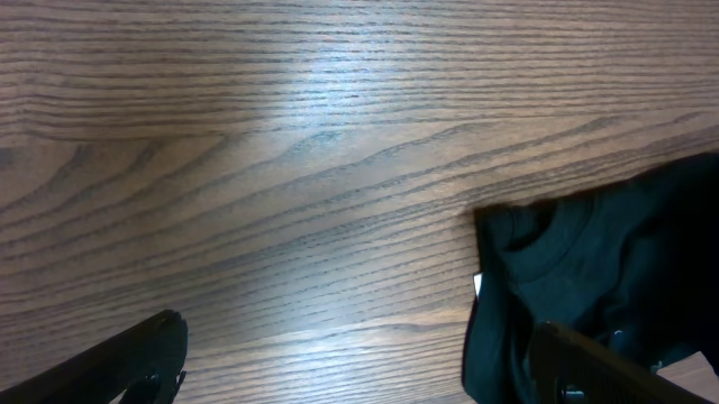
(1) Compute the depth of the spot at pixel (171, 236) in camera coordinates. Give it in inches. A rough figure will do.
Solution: It's roughly 8 inches from the lens.
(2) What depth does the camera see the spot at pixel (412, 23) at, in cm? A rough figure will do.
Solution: The camera is 19 centimeters from the spot at pixel (412, 23).
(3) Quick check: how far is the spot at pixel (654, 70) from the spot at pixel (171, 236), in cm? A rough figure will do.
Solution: approx 31 centimeters
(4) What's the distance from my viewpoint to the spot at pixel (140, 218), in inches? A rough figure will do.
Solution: Approximately 7 inches.
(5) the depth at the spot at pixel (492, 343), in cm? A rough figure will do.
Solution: The depth is 26 centimeters.
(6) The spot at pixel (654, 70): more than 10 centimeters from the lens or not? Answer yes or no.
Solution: Yes
